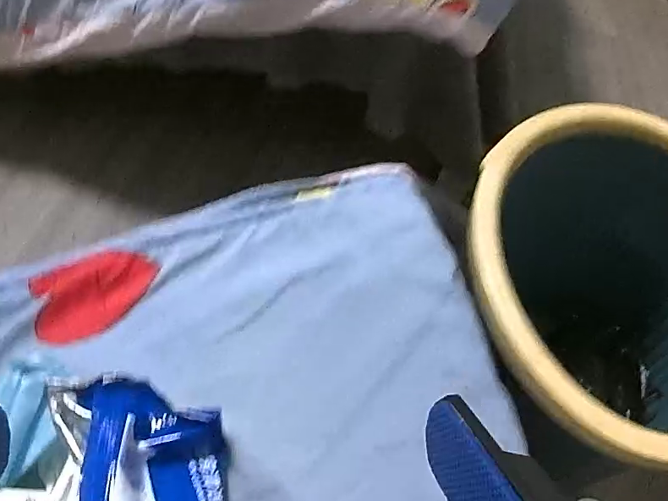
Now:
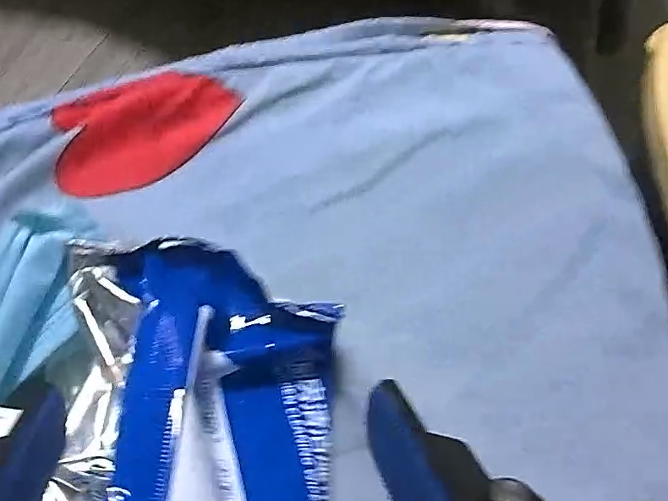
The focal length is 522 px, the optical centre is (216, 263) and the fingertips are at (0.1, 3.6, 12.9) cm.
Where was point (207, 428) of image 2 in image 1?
[135, 487]
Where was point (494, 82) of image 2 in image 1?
[346, 228]
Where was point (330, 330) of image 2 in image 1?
[214, 425]
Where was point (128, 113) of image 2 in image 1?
[82, 283]
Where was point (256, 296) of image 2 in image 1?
[164, 407]
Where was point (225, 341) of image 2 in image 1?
[148, 435]
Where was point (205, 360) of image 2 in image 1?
[132, 446]
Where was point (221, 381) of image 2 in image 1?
[147, 460]
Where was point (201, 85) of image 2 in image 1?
[132, 259]
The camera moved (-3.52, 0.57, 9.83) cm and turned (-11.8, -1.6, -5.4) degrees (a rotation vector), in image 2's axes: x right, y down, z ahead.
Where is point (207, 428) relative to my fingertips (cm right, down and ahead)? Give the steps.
Match in image 1: (135, 487)
Lens distortion: too large to triangulate
Depth ≈ 13.4 cm
Right of the camera ≈ -0.3 cm
Down from the camera ≈ 4.4 cm
From the fingertips = (right, down, depth) - fingertips = (-0.3, 4.4, 13.4) - (0.1, 3.6, 12.9) = (-0.4, 0.8, 0.5) cm
Is that point where the fingertips would close? yes
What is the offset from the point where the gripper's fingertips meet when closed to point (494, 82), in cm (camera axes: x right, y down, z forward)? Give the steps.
Match in image 1: (346, 228)
Lens distortion: too large to triangulate
Depth ≈ 20.7 cm
Right of the camera ≈ 12.9 cm
Down from the camera ≈ -8.4 cm
From the fingertips = (right, down, depth) - fingertips = (12.9, -8.4, 20.7) - (0.1, 3.6, 12.9) = (12.8, -12.0, 7.8) cm
Is that point where the fingertips would close? no
